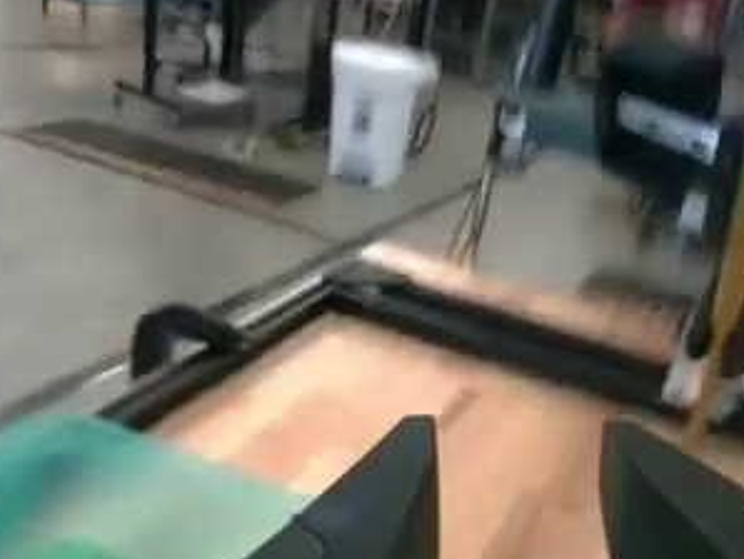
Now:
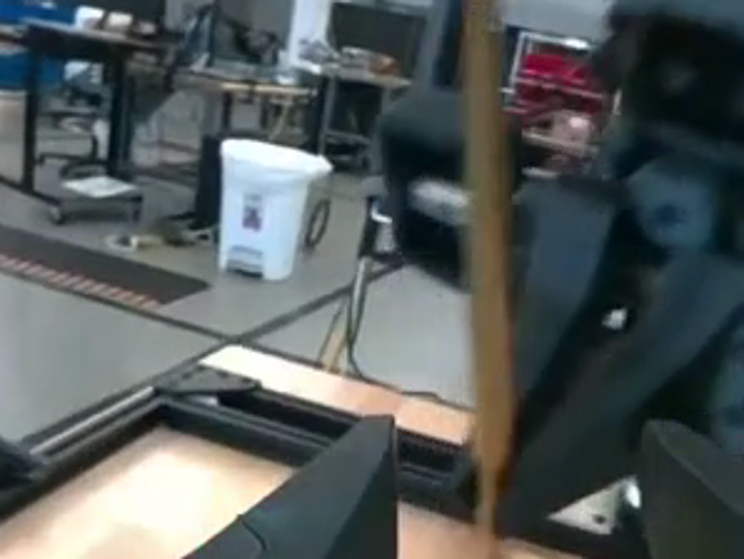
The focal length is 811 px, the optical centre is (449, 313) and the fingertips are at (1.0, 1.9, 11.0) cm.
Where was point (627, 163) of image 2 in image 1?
out of view
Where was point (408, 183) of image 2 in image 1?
[615, 102]
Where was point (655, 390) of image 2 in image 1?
out of view
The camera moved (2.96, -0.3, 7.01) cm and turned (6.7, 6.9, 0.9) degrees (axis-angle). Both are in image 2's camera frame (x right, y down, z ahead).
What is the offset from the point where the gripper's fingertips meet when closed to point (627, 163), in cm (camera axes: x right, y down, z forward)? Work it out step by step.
Same point in image 1: out of view, so can't triangulate
Estimated depth ≈ 21.4 cm
Right of the camera = (x − centre x) × depth / focal length = (627 − 449) × 21.4 / 811 = 4.7 cm
Down from the camera = (y − centre y) × depth / focal length = (163 − 313) × 21.4 / 811 = -4.0 cm
From the fingertips = (right, down, depth) − fingertips = (4.7, -4.0, 21.4) − (1.0, 1.9, 11.0) = (3.7, -5.9, 10.4) cm
Between the fingers? no
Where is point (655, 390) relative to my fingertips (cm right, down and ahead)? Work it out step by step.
Same point in image 1: out of view, so can't triangulate
Estimated depth ≈ 18.1 cm
Right of the camera = (x − centre x) × depth / focal length = (655 − 449) × 18.1 / 811 = 4.6 cm
Down from the camera = (y − centre y) × depth / focal length = (390 − 313) × 18.1 / 811 = 1.7 cm
From the fingertips = (right, down, depth) − fingertips = (4.6, 1.7, 18.1) − (1.0, 1.9, 11.0) = (3.6, -0.2, 7.1) cm
Between the fingers? no
